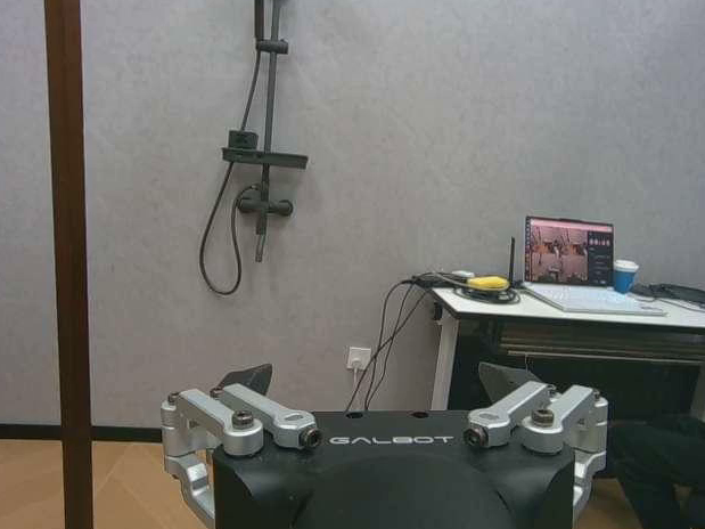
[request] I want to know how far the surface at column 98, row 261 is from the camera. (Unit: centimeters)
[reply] 160.9cm
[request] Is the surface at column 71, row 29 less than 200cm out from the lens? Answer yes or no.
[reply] yes
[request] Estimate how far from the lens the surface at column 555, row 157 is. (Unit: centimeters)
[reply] 169.9cm
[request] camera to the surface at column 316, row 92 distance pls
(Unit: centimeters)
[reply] 158.2cm
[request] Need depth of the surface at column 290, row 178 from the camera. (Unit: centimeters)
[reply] 162.4cm
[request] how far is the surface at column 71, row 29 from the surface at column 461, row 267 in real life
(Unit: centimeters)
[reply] 139.2cm
